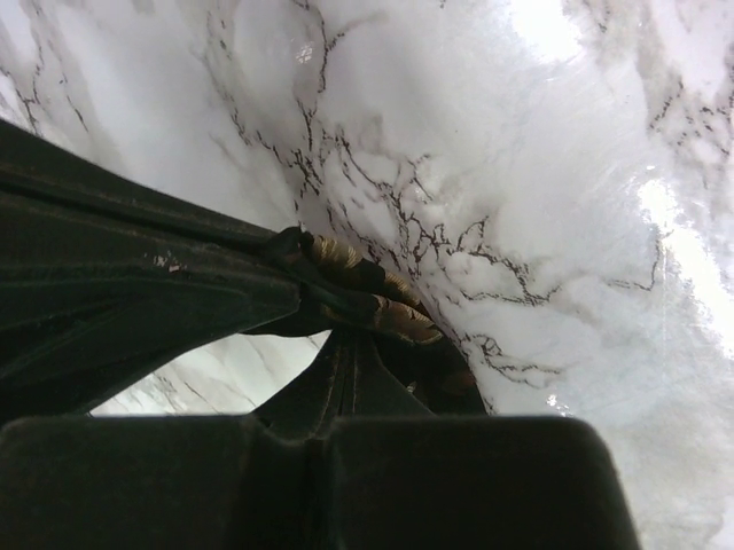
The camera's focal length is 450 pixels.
The Euclidean distance from the surface at (713,501) to the surface at (442,342) measures 3.7 inches.
Of the surface at (388,226) and the surface at (522,516), the camera is closer to the surface at (522,516).
As for the surface at (713,501) and the surface at (224,296), the farther away is the surface at (713,501).
The real-world distance between the surface at (420,383) and the surface at (224,296) is approximately 3.4 inches.
The camera is separated from the surface at (442,342) by 5.7 inches.
The surface at (420,383) sits 6.1 inches from the camera.
In this image, the depth of the surface at (103,123) is roughly 6.5 inches.
